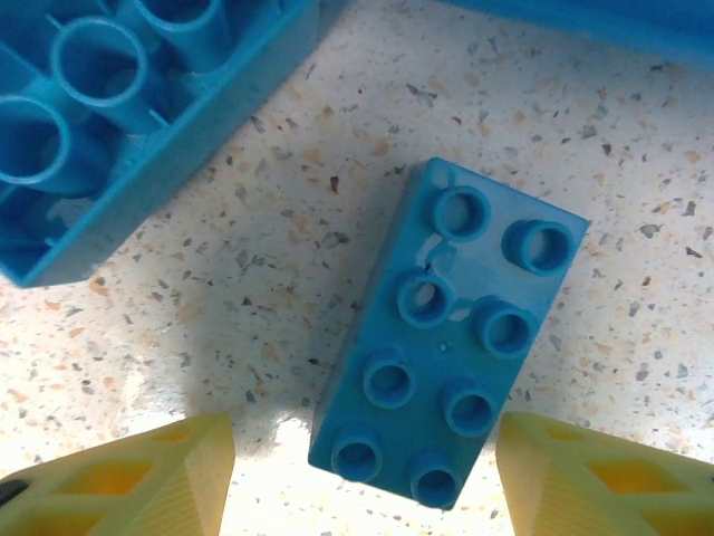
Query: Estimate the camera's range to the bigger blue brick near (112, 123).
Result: 7.2 cm
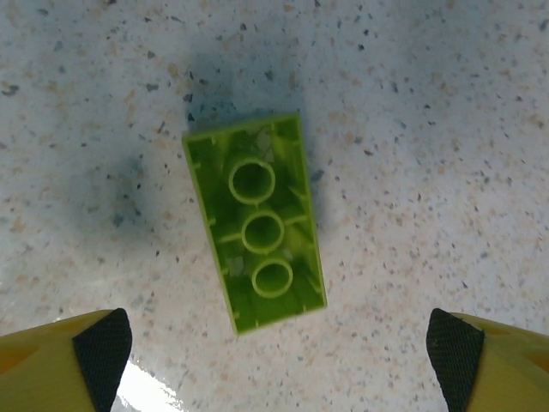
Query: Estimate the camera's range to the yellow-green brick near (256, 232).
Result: 10.6 cm
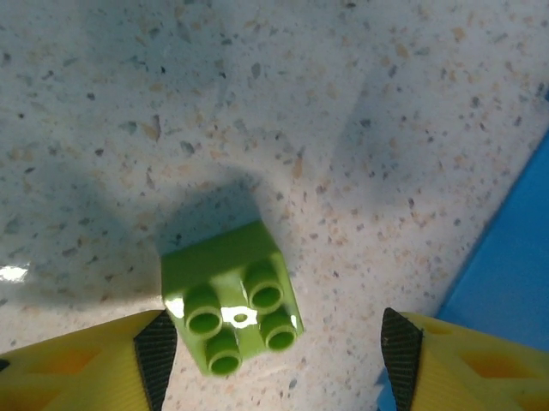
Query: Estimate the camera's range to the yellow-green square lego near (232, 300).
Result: 8.5 cm
